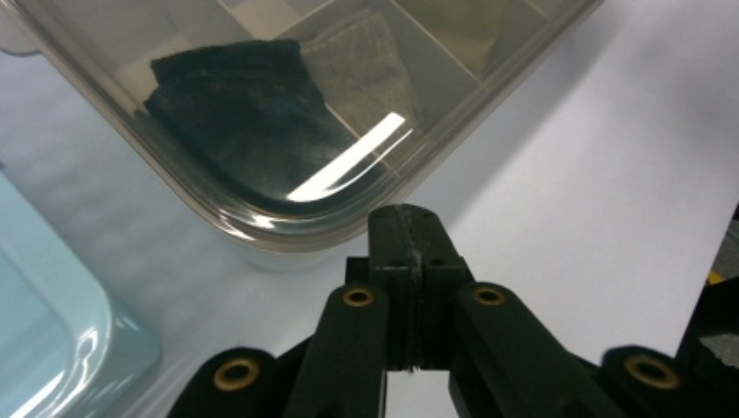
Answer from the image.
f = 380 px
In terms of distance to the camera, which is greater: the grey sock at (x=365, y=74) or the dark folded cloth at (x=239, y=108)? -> The grey sock
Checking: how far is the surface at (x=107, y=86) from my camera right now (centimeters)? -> 10.8 cm
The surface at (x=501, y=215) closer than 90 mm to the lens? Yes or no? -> No
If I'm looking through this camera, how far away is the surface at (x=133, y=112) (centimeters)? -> 11.0 cm
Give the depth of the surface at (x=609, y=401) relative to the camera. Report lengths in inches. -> 1.9 in
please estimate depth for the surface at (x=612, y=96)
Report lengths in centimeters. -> 25.1 cm
